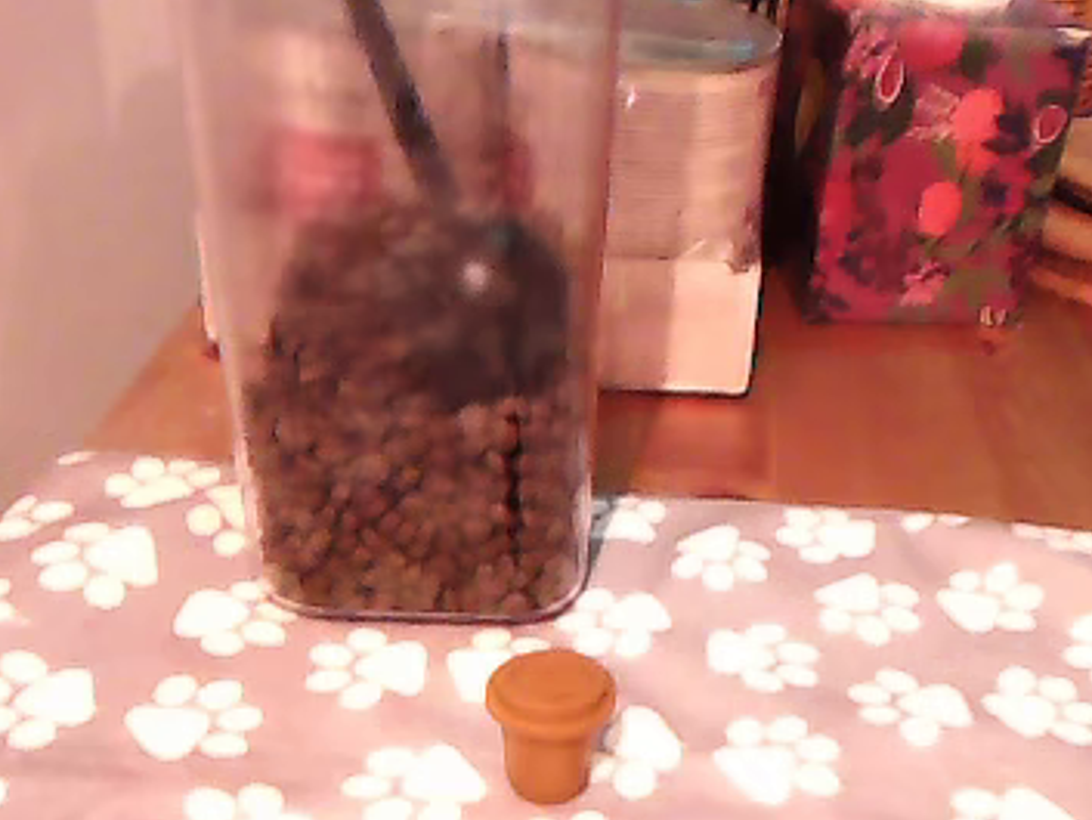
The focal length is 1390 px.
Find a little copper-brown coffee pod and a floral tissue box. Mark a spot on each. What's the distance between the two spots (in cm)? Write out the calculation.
Little copper-brown coffee pod: at (549, 697), depth ≈ 32.4 cm
Floral tissue box: at (920, 116), depth ≈ 54.1 cm
Gap in the image plane ≈ 24.5 cm
Depth gap = 54.1 − 32.4 = 21.7 cm
Straight-line distance = √(gap in the image plane² + depth gap²) = √(24.5² + 21.7²) = 32.7 cm
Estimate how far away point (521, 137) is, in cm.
32.0
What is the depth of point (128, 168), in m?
0.74
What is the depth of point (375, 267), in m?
0.33
